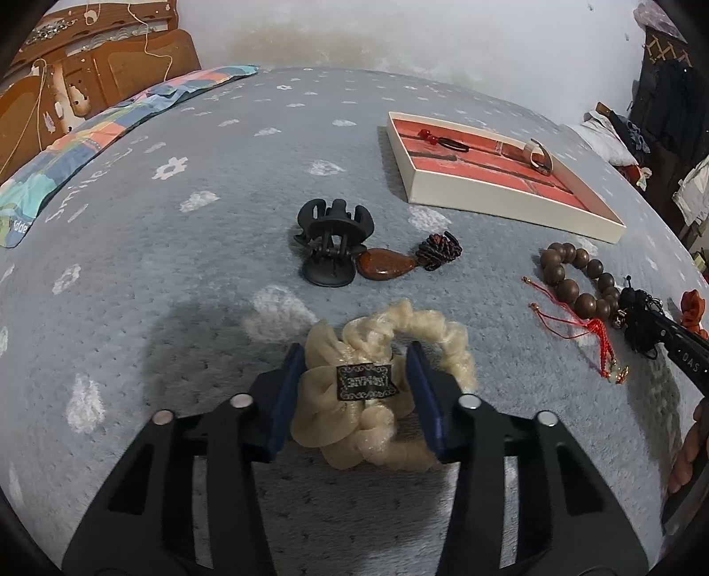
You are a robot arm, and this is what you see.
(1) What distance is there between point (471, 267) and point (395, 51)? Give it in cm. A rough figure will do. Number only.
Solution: 148
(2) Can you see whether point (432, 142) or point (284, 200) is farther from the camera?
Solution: point (432, 142)
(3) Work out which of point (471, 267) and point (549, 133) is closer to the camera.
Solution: point (471, 267)
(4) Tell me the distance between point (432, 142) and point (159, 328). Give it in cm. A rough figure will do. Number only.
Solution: 41
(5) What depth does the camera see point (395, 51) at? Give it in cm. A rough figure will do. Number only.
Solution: 104
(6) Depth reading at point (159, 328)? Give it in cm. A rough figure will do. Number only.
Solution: 13
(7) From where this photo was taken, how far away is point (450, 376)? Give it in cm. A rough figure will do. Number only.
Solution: 9
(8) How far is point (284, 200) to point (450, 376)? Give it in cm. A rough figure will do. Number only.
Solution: 20
